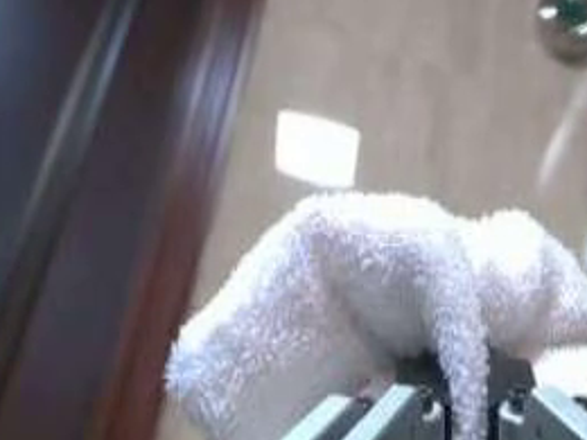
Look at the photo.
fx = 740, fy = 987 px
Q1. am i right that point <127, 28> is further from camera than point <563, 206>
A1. yes

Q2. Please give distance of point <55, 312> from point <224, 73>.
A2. roughly 279 millimetres

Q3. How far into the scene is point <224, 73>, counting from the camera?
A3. About 916 millimetres from the camera.

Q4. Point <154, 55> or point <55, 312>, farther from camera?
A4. I'd go with point <154, 55>.

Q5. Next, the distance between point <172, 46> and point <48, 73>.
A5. Estimated: 159 millimetres.

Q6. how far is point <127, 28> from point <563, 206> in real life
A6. My estimate is 624 millimetres.

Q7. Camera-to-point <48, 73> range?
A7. Around 1024 millimetres.

